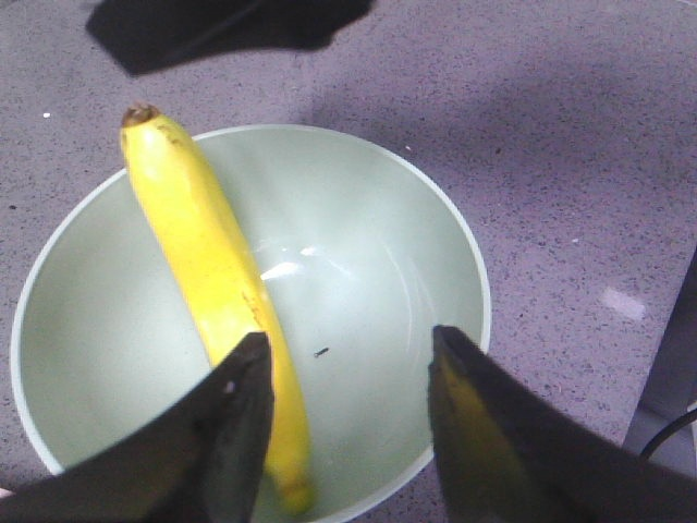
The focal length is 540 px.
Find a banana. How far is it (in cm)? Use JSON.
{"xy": [182, 201], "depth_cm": 25.8}
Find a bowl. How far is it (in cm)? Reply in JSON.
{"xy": [368, 258], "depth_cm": 31.1}
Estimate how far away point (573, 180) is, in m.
0.398
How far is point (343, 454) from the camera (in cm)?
24.6
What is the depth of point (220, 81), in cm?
45.1
